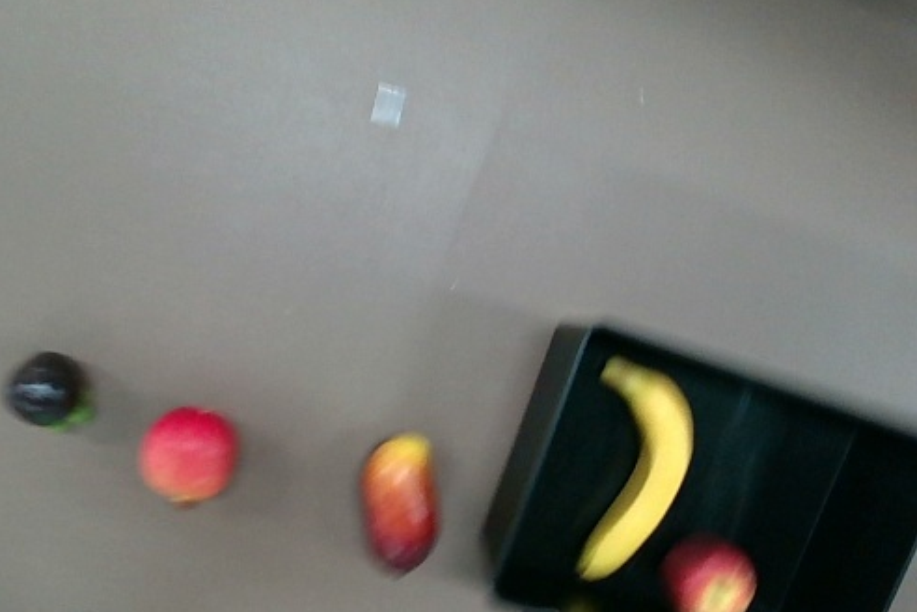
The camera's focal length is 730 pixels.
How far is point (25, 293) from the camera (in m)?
0.621
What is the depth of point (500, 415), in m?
0.649
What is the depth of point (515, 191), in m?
0.616
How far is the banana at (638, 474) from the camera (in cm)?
64.6
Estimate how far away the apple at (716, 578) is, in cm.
62.3
